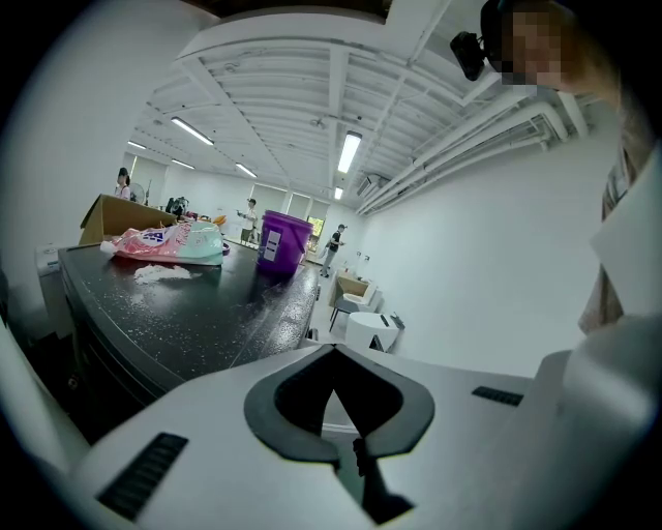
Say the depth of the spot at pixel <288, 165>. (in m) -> around 3.639 m
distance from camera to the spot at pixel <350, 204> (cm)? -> around 433.4 cm
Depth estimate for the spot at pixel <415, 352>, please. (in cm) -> around 147.7 cm
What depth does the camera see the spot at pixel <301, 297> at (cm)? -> around 33.6 cm
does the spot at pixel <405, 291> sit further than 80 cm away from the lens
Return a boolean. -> true
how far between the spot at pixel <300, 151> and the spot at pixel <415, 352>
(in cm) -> around 396.7 cm
